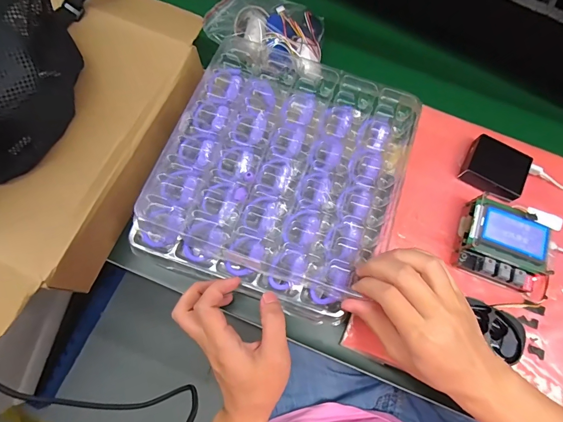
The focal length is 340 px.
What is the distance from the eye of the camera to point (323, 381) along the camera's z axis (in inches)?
20.39

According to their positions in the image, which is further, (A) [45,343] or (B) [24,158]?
(A) [45,343]

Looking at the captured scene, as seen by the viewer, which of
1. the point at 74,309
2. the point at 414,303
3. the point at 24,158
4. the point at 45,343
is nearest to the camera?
the point at 414,303

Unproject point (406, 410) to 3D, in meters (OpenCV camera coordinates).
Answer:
(0.190, 0.303, 0.513)

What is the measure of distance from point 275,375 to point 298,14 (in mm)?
461

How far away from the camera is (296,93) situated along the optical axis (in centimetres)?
41.0

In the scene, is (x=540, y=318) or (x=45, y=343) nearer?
(x=540, y=318)

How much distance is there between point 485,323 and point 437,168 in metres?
0.203

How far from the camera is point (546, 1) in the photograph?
44.6cm

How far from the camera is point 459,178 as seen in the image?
45.6 centimetres

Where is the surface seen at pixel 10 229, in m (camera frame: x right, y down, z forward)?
(-0.282, 0.020, 0.356)

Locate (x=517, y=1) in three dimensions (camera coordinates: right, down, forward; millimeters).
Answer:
(314, -277, 446)

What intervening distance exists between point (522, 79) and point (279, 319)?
49.8 cm

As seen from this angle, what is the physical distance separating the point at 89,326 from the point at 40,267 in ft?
2.934

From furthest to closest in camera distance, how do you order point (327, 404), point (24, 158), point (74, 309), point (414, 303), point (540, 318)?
point (74, 309), point (327, 404), point (540, 318), point (24, 158), point (414, 303)

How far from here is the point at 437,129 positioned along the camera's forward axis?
1.570 feet

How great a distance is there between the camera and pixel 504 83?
0.510 meters

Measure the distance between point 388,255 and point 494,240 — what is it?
172 mm

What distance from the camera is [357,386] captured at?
527 millimetres

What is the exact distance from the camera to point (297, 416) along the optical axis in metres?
0.488

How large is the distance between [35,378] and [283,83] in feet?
3.391

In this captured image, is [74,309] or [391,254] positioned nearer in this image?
[391,254]

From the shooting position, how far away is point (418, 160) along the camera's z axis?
1.523 ft
